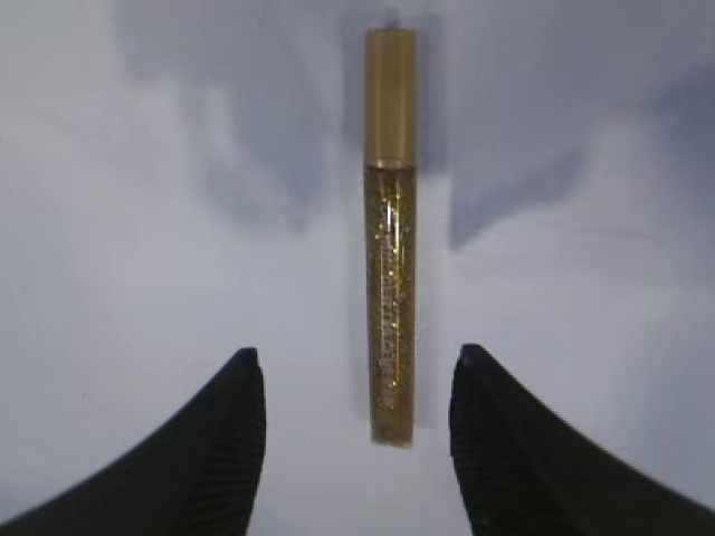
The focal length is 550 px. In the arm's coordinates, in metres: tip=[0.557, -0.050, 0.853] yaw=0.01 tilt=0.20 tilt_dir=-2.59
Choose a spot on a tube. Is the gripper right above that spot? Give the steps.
Tube: at (390, 235)
Where the gripper would land: (375, 270)
Error right in the picture ~ 0.004 m
Error up in the picture ~ 0.011 m
Picture right, in the arm's axes = (cos(yaw), sin(yaw)) = (cos(0.01), sin(0.01)) = (1.000, 0.010)
Picture up, in the arm's axes = (-sin(yaw), cos(yaw)) = (-0.010, 1.000)
Move = error right * picture right + error up * picture up = 0.004 * (1.000, 0.010) + 0.011 * (-0.010, 1.000) = (0.004, 0.011) m
Goal = tip + move = (0.557, -0.050) + (0.004, 0.011) = (0.561, -0.039) m
Distance to move = sqrt(0.004**2 + 0.011**2) = 0.012 m
Lined up (within 0.02 m)? 0.012 < 0.02, so yes
